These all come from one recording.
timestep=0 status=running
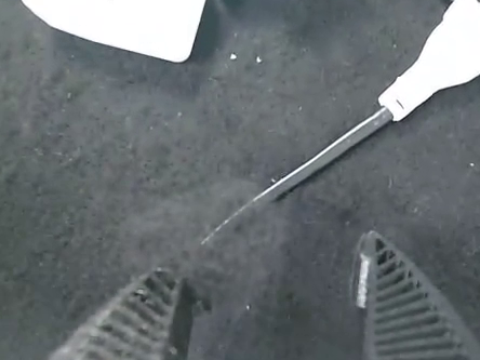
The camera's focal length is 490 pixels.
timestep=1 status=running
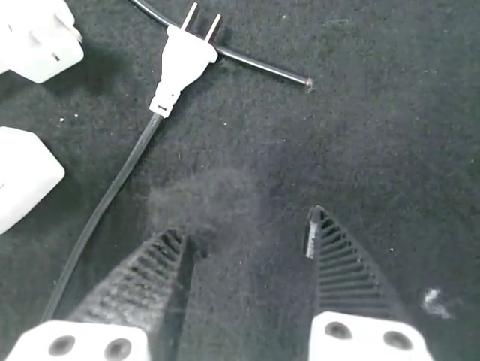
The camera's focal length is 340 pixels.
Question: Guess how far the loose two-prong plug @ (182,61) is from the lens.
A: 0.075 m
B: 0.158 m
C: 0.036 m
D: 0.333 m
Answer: B

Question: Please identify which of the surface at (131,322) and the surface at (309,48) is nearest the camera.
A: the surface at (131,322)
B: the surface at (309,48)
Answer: A

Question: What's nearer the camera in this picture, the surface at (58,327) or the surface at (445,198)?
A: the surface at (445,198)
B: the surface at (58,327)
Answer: B

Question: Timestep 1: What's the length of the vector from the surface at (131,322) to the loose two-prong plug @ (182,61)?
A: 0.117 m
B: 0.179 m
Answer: A

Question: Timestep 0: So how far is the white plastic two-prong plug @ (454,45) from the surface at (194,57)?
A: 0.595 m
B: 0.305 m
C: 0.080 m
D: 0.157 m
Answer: C

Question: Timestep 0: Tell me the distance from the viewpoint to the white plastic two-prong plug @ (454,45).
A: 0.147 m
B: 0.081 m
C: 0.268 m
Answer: A

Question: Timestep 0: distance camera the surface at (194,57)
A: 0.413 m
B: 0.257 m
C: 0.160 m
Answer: C

